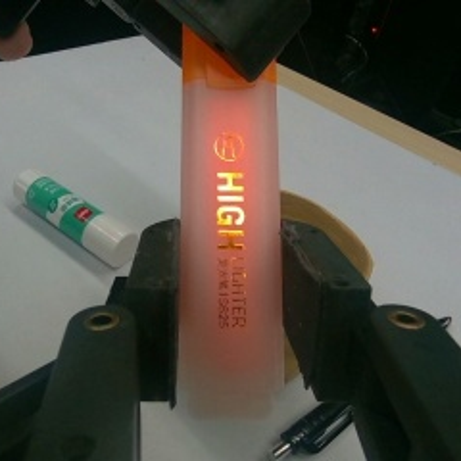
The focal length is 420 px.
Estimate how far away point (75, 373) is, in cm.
5.7
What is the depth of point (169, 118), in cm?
41.4
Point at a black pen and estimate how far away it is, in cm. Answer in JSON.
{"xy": [317, 429], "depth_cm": 19.6}
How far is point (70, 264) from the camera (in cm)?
26.4
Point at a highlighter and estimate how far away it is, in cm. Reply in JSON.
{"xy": [231, 337], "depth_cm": 8.7}
